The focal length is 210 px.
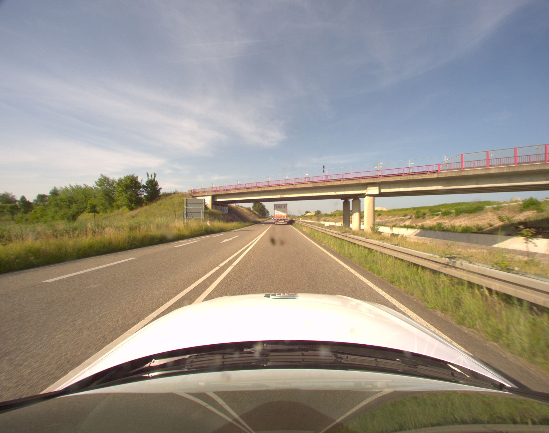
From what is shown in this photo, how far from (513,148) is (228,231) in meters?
31.3

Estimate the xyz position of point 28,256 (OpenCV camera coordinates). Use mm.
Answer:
(-8575, 1410, 7043)

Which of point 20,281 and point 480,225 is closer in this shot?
point 20,281

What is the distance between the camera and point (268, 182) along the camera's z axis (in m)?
35.4

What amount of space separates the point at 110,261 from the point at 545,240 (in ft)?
138

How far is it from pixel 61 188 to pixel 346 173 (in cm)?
7800

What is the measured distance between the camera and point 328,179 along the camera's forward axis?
30.2 metres

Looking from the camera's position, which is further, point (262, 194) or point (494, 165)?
point (262, 194)

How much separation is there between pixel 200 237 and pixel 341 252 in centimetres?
1284

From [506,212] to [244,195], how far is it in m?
55.5

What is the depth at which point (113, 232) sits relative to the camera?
11.0 m

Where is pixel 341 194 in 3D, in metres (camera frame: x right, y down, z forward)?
(9.28, -3.05, 30.41)

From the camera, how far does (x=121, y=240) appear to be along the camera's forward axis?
10809 millimetres

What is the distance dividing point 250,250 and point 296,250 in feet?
7.05

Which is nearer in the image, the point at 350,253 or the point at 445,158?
the point at 350,253

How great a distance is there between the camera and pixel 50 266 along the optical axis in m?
6.94

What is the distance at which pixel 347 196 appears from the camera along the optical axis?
34620 millimetres

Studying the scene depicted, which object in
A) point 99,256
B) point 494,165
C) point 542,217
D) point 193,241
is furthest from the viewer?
point 542,217

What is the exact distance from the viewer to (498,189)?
2715 cm

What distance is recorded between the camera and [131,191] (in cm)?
3991

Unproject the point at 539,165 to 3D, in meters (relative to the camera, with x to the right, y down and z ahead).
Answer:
(24.88, -4.71, 19.60)

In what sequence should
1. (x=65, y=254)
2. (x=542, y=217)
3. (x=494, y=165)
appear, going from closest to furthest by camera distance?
(x=65, y=254) → (x=494, y=165) → (x=542, y=217)

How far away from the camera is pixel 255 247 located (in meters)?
10.6
